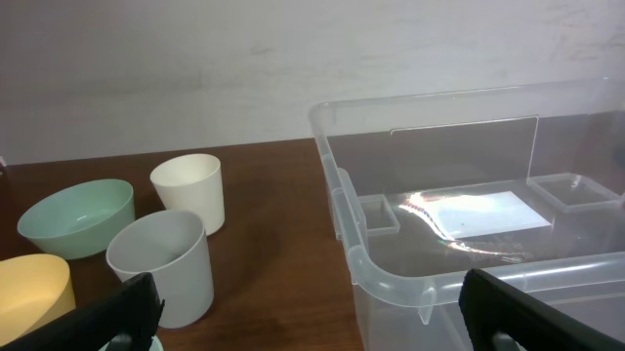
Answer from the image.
Prompt: Determine the distance from the surface at 56,304 to the surface at 104,79.
Response: 42.9 centimetres

Prompt: Tell me: the surface at 217,139 or the surface at 364,142, which is nearer the camera?
Response: The surface at 364,142

Prompt: From where this photo was taken, how far away is the surface at 380,207?
Response: 40.3 centimetres

Prompt: Verify: the surface at 56,304 has smaller depth from the camera than the surface at 104,79. Return a boolean.
Response: True

